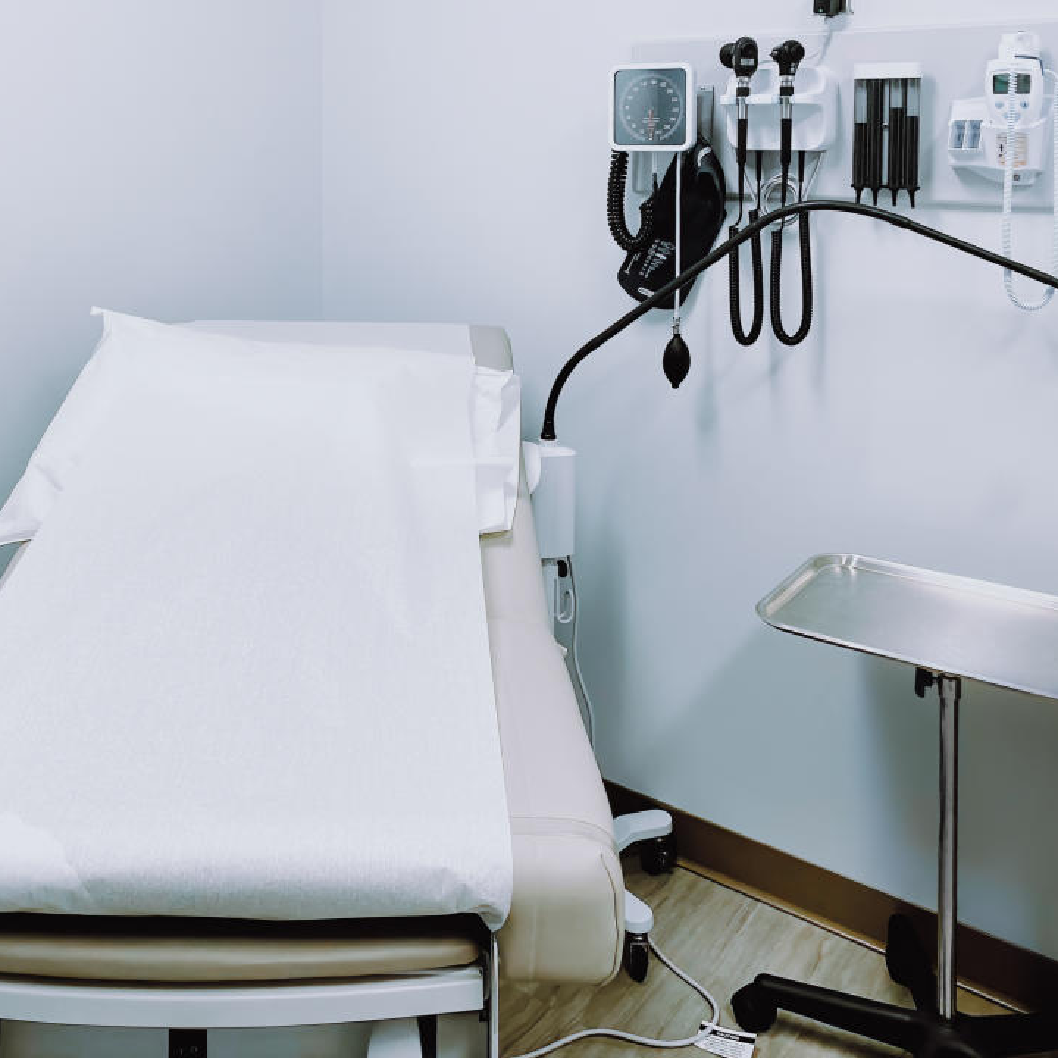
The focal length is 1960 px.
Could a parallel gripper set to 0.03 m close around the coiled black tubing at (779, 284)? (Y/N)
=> N
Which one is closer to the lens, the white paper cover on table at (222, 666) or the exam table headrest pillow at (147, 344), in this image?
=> The white paper cover on table
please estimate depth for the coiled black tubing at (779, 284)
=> Roughly 265.4 cm
